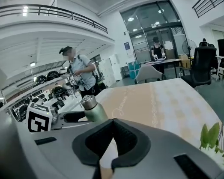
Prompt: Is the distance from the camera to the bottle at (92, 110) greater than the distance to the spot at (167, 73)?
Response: No

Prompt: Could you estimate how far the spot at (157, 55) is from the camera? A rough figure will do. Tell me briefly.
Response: Maybe 5 feet.

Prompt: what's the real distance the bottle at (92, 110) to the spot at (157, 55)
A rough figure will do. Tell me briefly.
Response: About 8 feet apart.

